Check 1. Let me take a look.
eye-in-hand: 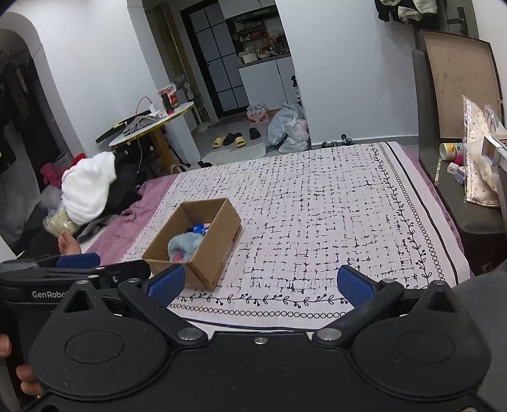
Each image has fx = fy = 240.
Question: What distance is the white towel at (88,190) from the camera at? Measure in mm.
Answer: 845

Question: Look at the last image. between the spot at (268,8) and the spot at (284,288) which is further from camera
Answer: spot at (268,8)

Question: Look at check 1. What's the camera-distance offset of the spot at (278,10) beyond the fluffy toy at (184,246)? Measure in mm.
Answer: 695

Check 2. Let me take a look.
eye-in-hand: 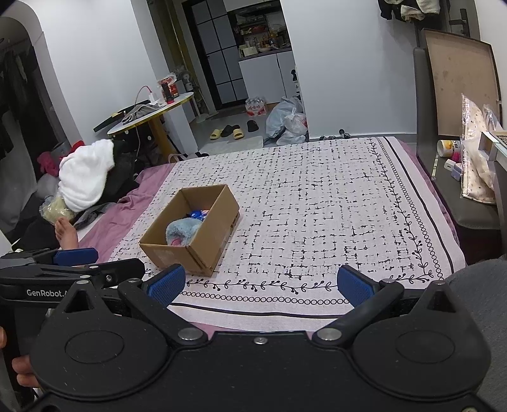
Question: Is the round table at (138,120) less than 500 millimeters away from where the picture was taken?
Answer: no

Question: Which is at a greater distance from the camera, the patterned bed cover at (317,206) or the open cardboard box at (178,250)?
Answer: patterned bed cover

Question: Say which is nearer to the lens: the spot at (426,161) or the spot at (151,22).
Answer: spot at (426,161)

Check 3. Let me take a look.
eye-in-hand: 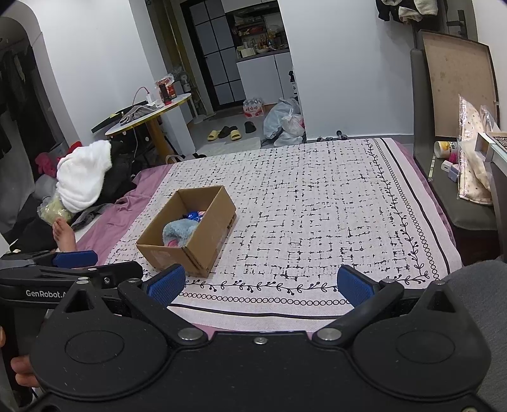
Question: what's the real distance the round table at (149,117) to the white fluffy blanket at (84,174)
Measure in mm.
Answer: 413

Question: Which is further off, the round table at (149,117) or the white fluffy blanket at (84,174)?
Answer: round table

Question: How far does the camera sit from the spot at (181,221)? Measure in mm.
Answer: 490

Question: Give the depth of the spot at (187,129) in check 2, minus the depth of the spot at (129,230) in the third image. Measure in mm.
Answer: 1424

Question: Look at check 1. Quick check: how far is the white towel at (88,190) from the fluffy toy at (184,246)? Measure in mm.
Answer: 737

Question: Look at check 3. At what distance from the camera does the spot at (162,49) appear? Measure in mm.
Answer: 2630

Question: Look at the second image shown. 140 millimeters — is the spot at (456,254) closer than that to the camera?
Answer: no

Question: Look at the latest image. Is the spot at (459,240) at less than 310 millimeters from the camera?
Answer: no

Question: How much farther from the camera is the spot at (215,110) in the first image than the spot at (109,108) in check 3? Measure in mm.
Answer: 1873

